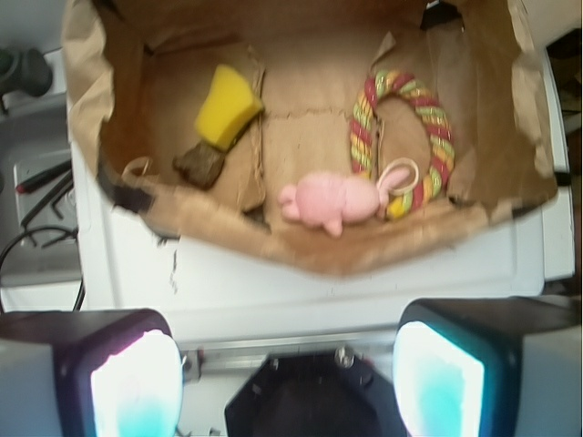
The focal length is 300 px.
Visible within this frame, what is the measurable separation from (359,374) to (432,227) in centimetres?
17.1

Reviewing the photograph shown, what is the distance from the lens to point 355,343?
10.23 inches

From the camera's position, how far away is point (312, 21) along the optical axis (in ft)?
0.811

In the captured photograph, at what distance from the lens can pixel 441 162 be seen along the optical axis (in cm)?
23.7

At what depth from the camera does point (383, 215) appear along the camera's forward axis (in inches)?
9.35

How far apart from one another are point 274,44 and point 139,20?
110 mm

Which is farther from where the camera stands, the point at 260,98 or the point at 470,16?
the point at 260,98

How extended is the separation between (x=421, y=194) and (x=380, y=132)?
61 millimetres

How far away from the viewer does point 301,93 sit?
25.7 centimetres

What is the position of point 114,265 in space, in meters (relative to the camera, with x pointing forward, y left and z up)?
(0.274, 0.151, -0.040)

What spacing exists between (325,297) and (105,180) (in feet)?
0.644

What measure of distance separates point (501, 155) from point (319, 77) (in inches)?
6.04

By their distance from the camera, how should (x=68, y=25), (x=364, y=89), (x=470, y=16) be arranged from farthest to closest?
1. (x=364, y=89)
2. (x=470, y=16)
3. (x=68, y=25)

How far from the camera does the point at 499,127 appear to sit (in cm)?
19.7

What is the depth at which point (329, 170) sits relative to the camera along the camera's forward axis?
25.8 centimetres

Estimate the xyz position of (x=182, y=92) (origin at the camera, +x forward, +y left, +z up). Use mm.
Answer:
(256, 82, 113)

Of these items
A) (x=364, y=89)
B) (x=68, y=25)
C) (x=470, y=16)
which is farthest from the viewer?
(x=364, y=89)

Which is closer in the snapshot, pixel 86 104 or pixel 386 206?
pixel 86 104

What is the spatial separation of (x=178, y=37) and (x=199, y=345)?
0.268 metres

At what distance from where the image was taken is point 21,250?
1.187 ft

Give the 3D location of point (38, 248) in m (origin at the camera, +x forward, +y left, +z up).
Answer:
(0.368, 0.307, -0.034)

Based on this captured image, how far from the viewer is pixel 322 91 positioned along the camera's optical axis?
0.257 meters

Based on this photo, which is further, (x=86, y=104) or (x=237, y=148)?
(x=237, y=148)
